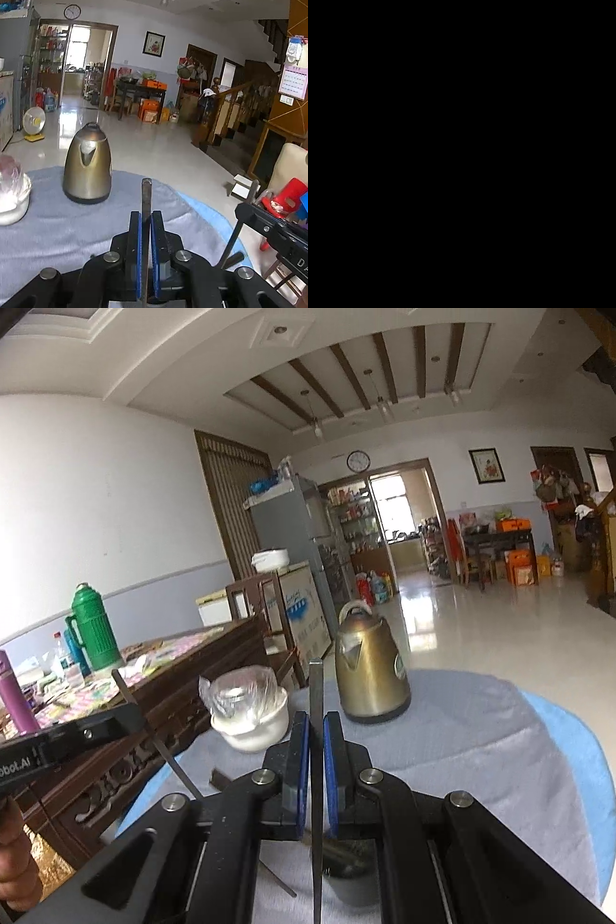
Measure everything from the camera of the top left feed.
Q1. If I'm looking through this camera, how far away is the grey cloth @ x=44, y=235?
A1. Roughly 41 cm from the viewpoint.

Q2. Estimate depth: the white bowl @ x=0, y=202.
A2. Approximately 35 cm.

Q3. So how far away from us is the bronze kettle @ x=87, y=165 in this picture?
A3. I'd say 53 cm.

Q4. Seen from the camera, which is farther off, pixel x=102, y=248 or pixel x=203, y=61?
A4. Pixel x=203, y=61, I'd say.

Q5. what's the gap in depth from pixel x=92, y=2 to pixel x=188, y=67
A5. 142 cm more distance.

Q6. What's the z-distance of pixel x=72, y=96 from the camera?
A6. It's roughly 456 cm from the lens.

